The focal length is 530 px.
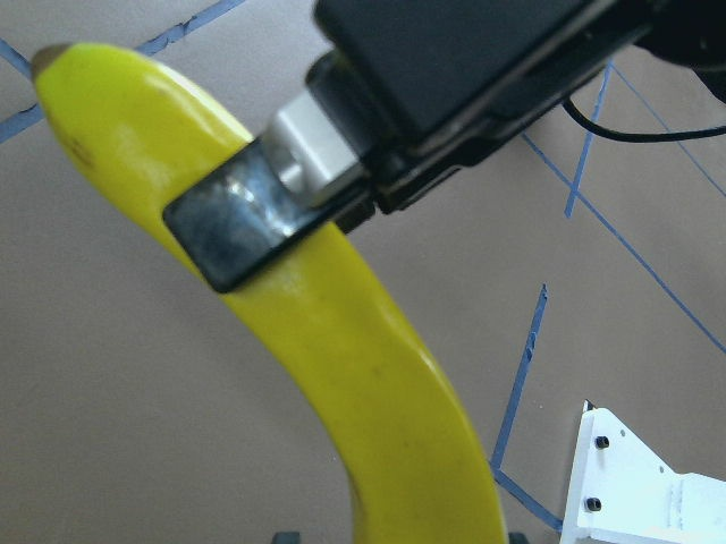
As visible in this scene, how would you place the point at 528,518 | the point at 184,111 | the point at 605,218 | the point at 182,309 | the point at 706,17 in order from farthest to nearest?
the point at 605,218 > the point at 528,518 > the point at 182,309 > the point at 706,17 > the point at 184,111

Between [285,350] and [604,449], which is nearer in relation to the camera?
[285,350]

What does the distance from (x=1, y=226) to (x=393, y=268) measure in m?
0.263

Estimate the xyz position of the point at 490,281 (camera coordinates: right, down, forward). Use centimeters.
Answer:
(11.8, 0.6, 49.0)

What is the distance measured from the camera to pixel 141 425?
0.279 metres

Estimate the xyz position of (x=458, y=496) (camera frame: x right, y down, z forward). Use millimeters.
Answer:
(21, 50, 118)

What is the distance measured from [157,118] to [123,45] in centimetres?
30.9

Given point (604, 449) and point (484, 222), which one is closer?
point (604, 449)

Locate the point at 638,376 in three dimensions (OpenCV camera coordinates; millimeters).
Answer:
(296, 110, 568)

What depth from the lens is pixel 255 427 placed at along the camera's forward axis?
1.026 feet

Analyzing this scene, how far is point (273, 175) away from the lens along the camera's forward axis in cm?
10.5

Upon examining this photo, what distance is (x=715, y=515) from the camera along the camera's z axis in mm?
475

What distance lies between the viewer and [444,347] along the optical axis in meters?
0.424

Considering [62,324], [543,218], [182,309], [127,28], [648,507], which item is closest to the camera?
[62,324]

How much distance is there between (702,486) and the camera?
0.497 m

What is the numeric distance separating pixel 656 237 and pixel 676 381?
218mm

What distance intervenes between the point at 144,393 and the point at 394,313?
0.711 feet

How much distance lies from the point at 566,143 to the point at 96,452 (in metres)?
0.641

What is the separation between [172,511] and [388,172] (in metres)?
0.241

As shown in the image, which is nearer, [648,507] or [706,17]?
[706,17]

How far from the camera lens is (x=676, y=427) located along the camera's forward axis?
0.570 m

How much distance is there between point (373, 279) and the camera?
11.9 cm

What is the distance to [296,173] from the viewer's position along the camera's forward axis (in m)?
0.103
